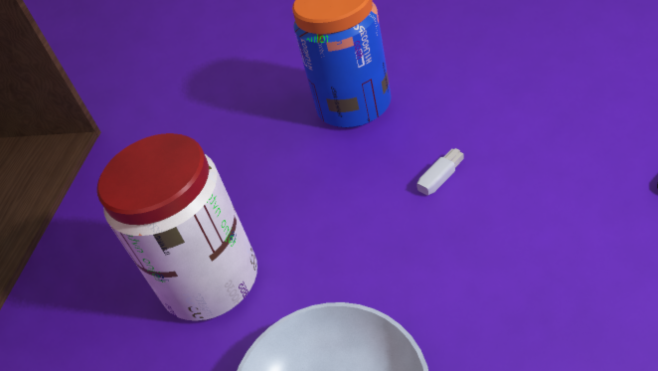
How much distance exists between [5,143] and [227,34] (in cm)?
29.3

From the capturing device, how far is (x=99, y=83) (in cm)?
77.1

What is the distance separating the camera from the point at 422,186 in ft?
1.75

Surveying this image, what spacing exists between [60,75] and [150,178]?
28.2cm

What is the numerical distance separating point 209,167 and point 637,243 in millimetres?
314

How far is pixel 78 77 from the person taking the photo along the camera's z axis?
79.2 cm

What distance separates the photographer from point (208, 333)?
48.5 centimetres

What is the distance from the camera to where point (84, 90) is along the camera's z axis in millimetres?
767

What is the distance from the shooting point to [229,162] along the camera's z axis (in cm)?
61.9

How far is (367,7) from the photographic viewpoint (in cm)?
54.2

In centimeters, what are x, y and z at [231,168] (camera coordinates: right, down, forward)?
(-9.6, -1.7, 61.2)

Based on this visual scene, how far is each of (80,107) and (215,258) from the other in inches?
12.27

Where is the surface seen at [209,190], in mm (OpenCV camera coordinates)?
(-82, 3, 429)

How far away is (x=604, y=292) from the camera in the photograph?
44.7 centimetres
